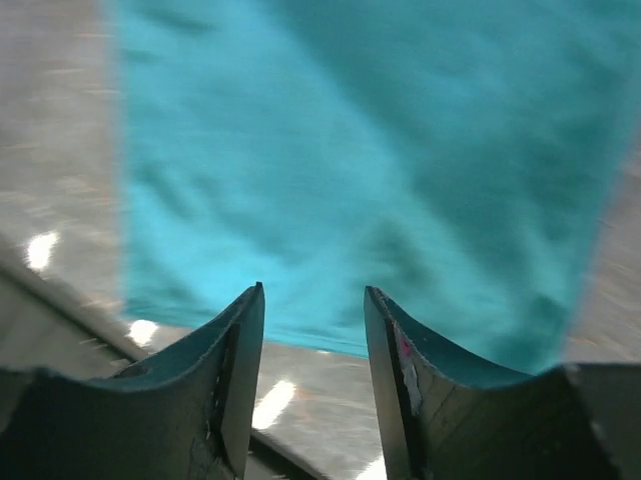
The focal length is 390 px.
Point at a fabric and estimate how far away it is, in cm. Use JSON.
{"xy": [424, 150], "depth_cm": 18.9}
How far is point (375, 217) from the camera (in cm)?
20.2
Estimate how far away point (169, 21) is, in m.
0.193
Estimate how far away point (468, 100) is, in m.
0.180
